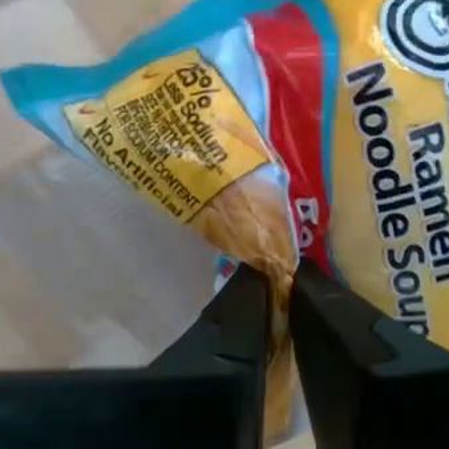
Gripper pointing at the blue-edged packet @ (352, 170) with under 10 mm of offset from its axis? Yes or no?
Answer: no
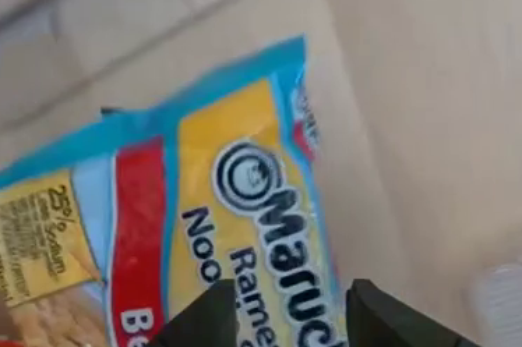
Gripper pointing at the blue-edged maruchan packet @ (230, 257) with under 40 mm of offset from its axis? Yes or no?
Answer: yes
